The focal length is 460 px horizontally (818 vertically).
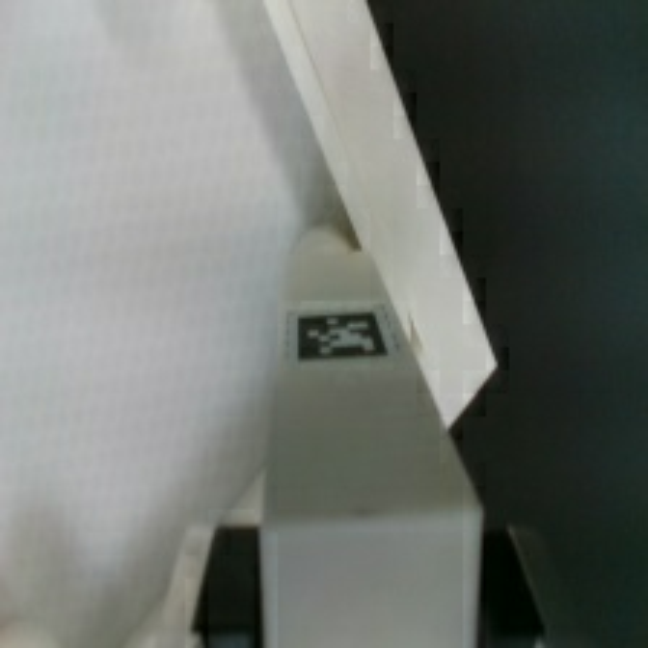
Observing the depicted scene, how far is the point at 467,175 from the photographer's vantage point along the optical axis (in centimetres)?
18.7

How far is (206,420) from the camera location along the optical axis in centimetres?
19.3

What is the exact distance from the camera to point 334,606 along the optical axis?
0.066 meters

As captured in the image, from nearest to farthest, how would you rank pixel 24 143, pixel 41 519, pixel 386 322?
pixel 386 322 → pixel 24 143 → pixel 41 519

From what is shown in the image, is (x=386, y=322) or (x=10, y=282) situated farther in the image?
(x=10, y=282)

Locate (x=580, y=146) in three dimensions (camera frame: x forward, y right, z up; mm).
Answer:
(189, 104, 40)

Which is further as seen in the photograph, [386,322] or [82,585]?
[82,585]

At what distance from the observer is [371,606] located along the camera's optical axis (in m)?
0.066

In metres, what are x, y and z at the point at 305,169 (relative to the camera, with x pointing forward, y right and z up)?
(0.181, -0.009, 0.033)

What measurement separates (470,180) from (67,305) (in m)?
0.164

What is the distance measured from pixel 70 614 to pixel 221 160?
131 millimetres

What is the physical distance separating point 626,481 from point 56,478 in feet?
0.829

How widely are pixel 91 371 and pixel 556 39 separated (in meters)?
0.202

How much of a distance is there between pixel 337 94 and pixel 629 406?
0.157 meters

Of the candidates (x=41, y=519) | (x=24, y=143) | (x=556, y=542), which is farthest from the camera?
(x=556, y=542)

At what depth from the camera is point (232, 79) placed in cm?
17.4

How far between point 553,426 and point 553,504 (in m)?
0.022

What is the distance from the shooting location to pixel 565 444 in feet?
0.681

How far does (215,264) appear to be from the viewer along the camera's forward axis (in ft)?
0.603

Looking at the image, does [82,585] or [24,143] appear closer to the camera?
[24,143]

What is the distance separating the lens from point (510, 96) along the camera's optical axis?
0.184m

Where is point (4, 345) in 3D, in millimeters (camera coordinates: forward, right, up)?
(183, -130, -6)

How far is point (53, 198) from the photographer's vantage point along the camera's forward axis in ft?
0.579
